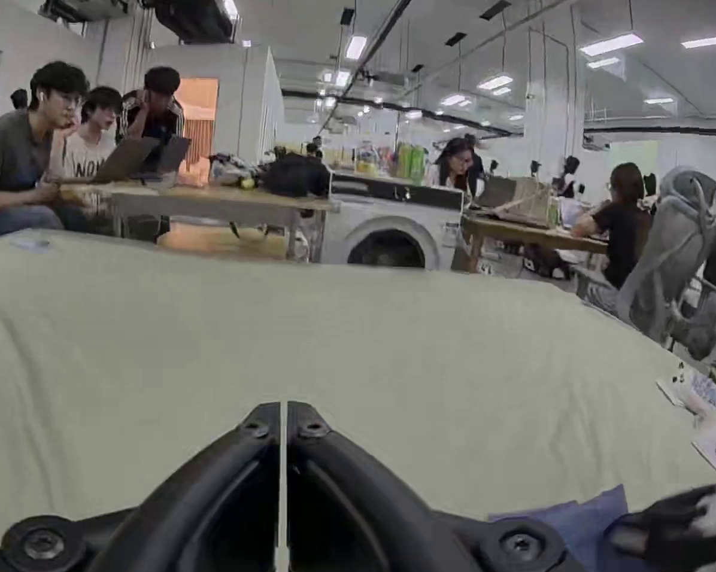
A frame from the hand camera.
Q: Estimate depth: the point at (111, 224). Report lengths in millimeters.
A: about 1145 mm
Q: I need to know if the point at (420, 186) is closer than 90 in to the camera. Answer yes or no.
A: yes
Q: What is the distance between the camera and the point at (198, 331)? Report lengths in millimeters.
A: about 489 mm
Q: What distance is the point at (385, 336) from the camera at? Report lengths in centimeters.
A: about 60.6 cm
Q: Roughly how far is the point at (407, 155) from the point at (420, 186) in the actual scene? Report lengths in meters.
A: about 0.138 m
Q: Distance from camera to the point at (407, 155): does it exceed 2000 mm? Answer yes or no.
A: no
